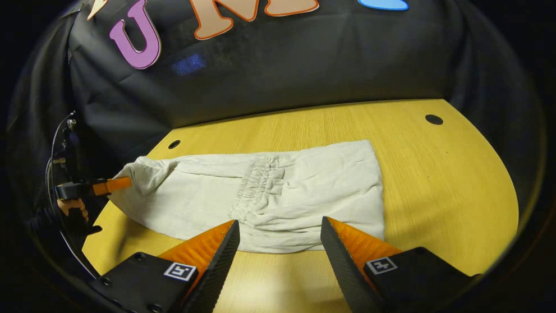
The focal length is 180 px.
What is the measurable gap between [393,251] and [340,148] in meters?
0.263

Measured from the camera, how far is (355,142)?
322 millimetres

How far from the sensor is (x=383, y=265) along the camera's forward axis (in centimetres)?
6.5

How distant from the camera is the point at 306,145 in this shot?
16.70 inches

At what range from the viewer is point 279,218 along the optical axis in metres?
0.243

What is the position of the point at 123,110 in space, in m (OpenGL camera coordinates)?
(-0.690, 0.221, -0.557)

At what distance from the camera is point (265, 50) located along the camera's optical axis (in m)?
0.443

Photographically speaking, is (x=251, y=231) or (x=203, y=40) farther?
(x=203, y=40)

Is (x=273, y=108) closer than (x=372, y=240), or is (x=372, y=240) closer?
(x=372, y=240)

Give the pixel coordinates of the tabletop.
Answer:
(447, 178)

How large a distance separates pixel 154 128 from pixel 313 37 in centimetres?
76.4

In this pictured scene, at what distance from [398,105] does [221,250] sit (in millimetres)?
619

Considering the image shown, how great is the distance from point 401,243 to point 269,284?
19.6 cm

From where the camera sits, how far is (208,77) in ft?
1.692

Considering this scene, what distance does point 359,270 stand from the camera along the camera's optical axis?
71 mm

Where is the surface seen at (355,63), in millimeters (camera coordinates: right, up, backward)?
(230, 307, -427)

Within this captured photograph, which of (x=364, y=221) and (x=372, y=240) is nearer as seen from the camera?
(x=372, y=240)

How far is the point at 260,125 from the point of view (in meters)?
0.553
